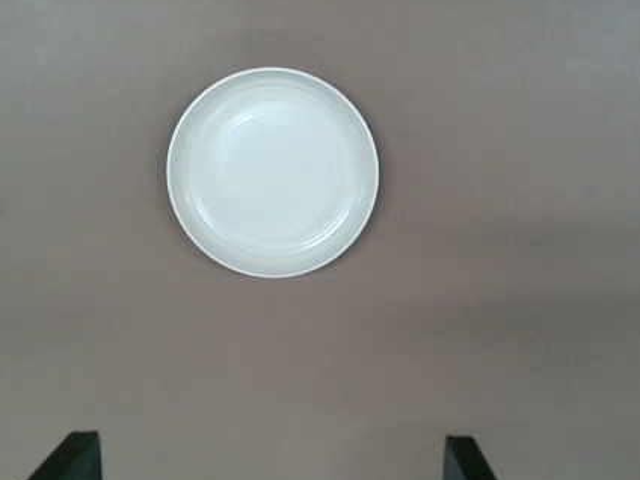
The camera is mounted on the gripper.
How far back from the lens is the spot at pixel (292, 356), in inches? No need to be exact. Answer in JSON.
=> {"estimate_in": 24}
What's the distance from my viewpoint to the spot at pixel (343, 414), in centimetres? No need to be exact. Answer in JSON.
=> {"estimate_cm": 64}
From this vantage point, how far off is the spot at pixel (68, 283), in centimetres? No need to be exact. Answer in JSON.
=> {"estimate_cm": 60}
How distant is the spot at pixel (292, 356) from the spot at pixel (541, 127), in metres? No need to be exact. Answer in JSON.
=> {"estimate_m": 0.34}
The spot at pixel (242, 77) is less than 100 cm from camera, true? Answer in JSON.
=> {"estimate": true}
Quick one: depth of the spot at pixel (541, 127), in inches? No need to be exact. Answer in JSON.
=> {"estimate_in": 22}
